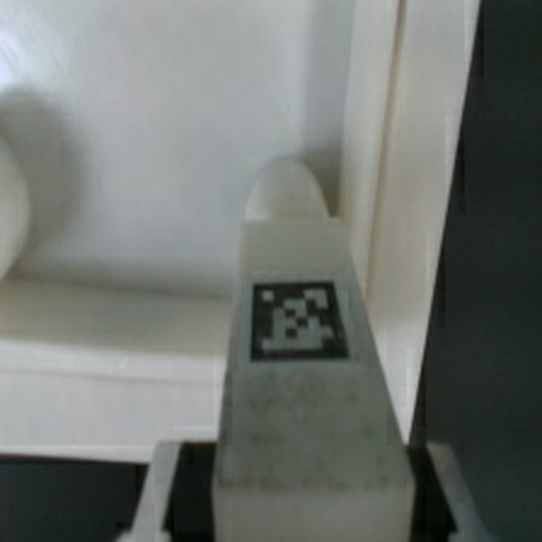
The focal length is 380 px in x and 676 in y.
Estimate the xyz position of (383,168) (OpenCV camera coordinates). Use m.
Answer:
(0.034, -0.017, 0.120)

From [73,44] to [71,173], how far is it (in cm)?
2.6

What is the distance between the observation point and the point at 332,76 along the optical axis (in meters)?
0.14

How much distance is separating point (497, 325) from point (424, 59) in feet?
0.29

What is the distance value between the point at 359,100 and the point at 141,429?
10.0 centimetres

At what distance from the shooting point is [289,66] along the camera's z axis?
13.6 centimetres

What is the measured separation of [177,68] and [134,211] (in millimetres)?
36

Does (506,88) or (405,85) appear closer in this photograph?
(405,85)

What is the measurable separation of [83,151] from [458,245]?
147 millimetres

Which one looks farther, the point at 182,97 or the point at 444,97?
the point at 182,97

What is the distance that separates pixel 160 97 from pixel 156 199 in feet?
0.07

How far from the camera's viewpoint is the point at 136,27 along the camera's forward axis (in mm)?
131

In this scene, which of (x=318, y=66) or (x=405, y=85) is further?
(x=318, y=66)

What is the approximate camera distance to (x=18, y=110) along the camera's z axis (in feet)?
0.45

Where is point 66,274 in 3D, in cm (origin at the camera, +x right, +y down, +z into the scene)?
(-8.2, 0.2, 15.2)

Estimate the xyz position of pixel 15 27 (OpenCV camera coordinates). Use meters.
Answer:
(-0.088, -0.046, 0.130)

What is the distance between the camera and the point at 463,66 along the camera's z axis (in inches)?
4.47

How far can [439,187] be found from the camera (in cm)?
12.2

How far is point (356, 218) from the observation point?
12.4 centimetres

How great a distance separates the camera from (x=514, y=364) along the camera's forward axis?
0.561 ft

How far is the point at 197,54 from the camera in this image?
0.13 meters
